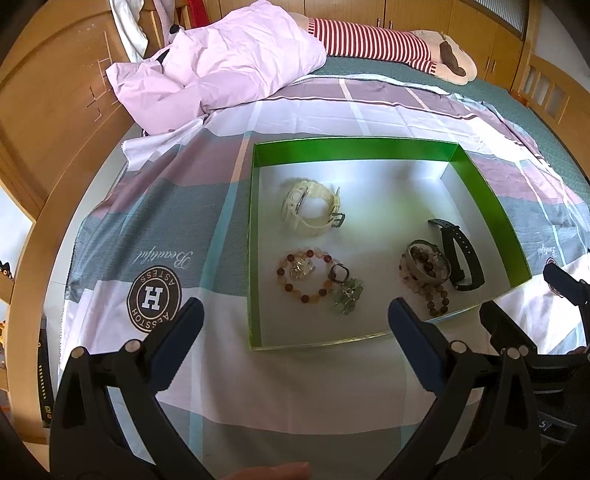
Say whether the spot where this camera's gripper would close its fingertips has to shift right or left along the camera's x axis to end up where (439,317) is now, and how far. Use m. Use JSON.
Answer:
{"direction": "right", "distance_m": 0.103}

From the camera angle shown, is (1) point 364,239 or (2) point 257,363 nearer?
(2) point 257,363

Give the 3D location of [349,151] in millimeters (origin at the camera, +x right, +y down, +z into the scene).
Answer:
(64, -97, 249)

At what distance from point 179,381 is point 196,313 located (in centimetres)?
15.0

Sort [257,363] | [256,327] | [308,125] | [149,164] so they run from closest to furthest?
1. [256,327]
2. [257,363]
3. [149,164]
4. [308,125]

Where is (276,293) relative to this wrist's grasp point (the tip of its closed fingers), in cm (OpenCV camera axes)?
(-1.8, 2.3, 8.7)

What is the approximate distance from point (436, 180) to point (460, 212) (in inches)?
2.49

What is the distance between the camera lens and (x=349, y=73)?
0.543m

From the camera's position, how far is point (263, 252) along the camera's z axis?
0.794ft

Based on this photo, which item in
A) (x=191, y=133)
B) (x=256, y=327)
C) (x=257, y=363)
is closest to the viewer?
(x=256, y=327)

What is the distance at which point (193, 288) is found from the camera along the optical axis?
0.223m

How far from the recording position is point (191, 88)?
1.051 feet

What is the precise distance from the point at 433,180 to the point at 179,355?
1.168ft

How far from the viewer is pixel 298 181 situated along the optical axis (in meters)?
0.277

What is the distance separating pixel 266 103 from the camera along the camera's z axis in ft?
1.423

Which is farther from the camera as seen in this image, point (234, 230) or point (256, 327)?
point (234, 230)

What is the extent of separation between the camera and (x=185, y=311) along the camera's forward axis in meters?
0.085

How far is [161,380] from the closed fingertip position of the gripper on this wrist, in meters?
0.089

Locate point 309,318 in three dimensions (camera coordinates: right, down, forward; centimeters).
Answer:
(1.4, 7.9, 20.3)

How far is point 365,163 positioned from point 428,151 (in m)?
0.091

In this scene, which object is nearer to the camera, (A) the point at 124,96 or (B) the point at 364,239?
(B) the point at 364,239

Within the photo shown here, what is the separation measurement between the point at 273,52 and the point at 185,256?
0.484 meters

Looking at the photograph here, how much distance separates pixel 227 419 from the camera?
151 millimetres

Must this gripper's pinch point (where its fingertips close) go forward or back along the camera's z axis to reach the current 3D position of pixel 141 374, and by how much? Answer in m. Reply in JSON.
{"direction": "back", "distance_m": 0.083}

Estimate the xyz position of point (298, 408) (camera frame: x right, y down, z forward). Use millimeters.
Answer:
(3, 154, 159)

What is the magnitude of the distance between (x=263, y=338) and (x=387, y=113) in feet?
1.531

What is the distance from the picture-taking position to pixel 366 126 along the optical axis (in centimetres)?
37.4
